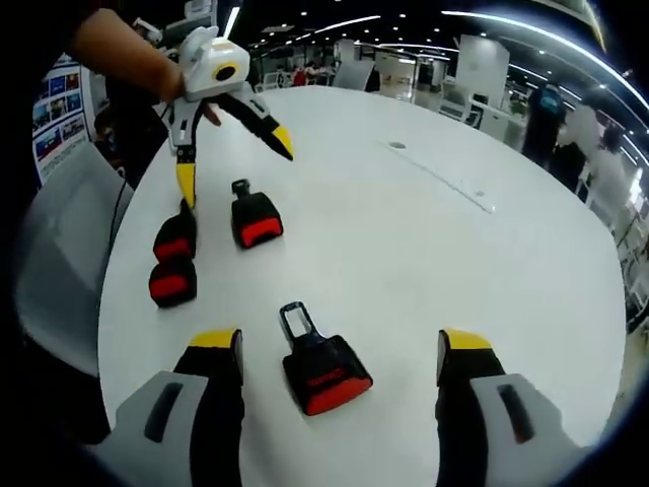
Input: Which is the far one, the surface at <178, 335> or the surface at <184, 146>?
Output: Given the surface at <178, 335> and the surface at <184, 146>, the farther one from the lens is the surface at <184, 146>.
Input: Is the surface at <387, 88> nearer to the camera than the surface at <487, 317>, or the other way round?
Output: Weighing the surface at <487, 317> against the surface at <387, 88> for camera distance, the nearer is the surface at <487, 317>.
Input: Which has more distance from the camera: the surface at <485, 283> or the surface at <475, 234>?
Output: Of the two, the surface at <475, 234> and the surface at <485, 283>, the farther is the surface at <475, 234>.
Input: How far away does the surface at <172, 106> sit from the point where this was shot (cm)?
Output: The depth at the surface at <172, 106> is 15.7 cm.
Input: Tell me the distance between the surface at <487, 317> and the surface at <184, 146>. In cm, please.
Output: Measured point to point, the surface at <487, 317> and the surface at <184, 146> are 35.6 cm apart.
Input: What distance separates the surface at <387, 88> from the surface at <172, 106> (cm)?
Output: distance from the surface at <387, 88> to the surface at <172, 106> is roughly 580.5 cm
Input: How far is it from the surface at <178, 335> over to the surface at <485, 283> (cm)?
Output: Between the surface at <178, 335> and the surface at <485, 283>, the distance is 31.1 cm.
